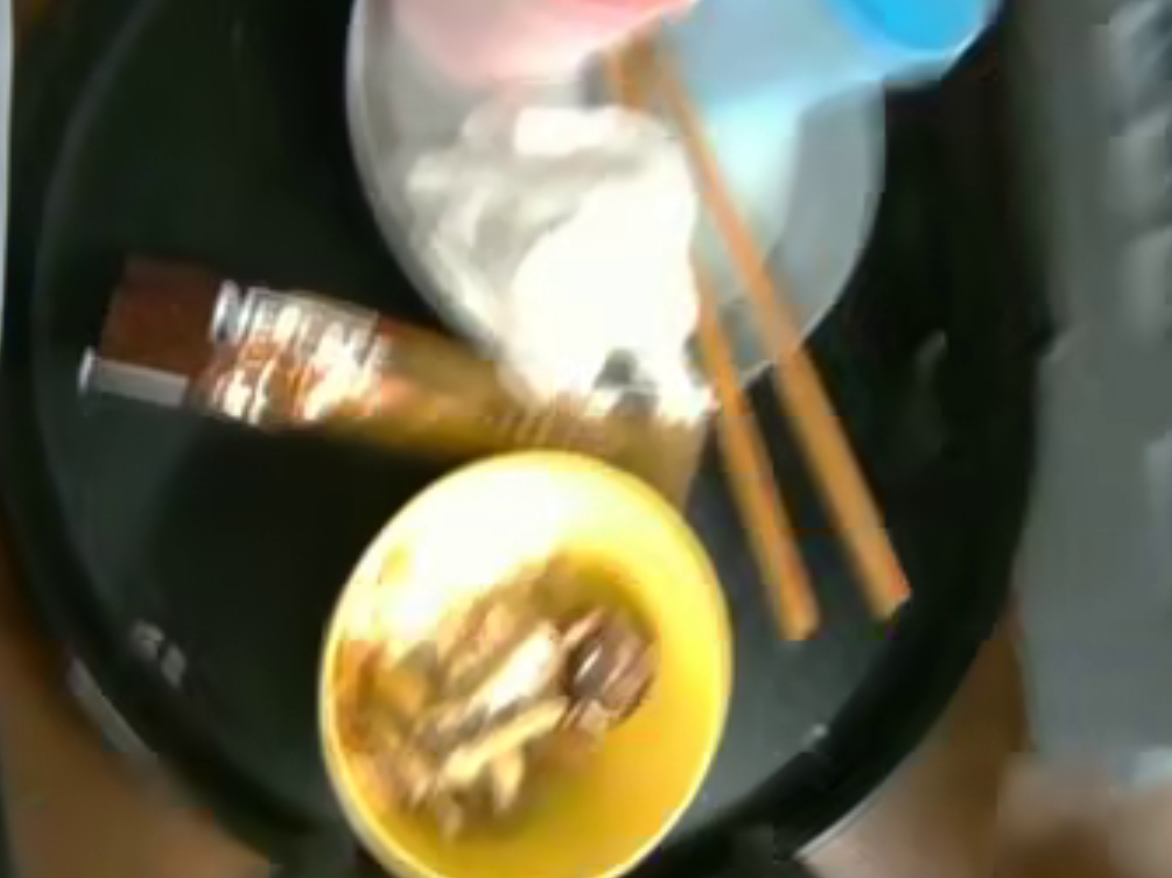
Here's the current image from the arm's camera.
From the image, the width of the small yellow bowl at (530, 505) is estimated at 0.114 metres.
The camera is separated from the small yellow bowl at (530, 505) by 0.325 metres.
